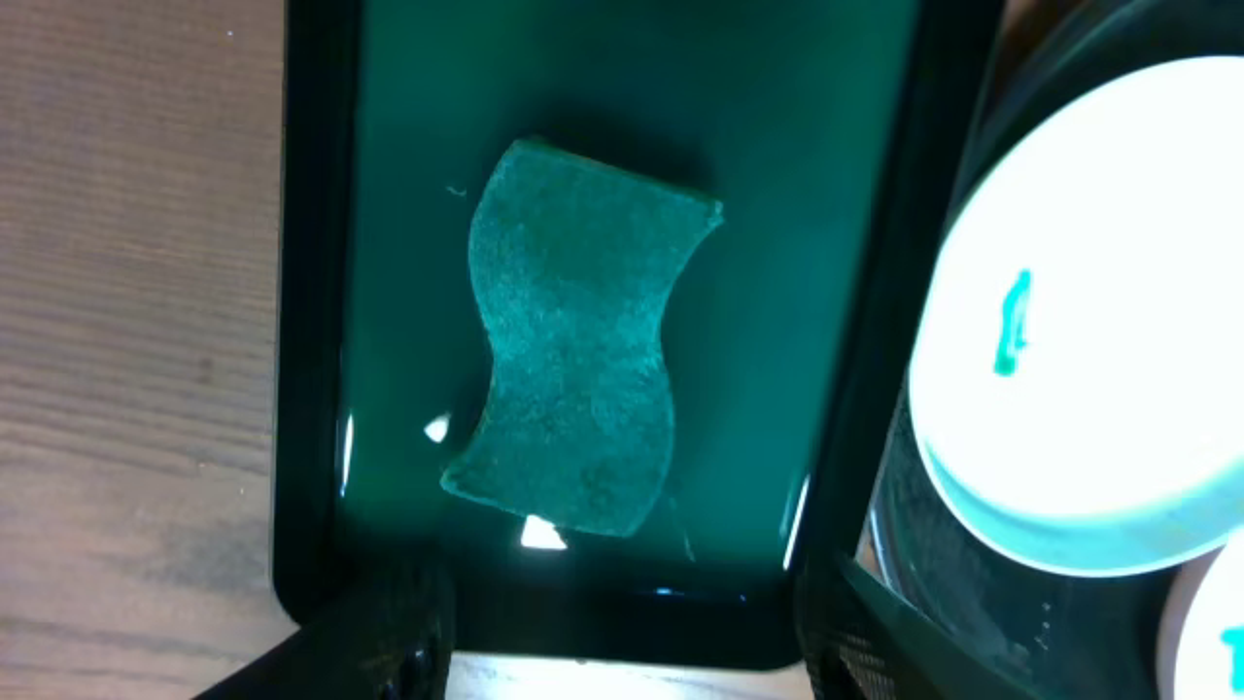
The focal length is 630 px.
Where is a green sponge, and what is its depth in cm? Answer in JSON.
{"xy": [589, 232], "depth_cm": 18.4}
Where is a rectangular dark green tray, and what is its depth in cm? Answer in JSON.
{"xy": [710, 115], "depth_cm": 20.6}
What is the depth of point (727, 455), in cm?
23.5
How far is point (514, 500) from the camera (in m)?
0.203
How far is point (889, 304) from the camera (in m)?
0.211
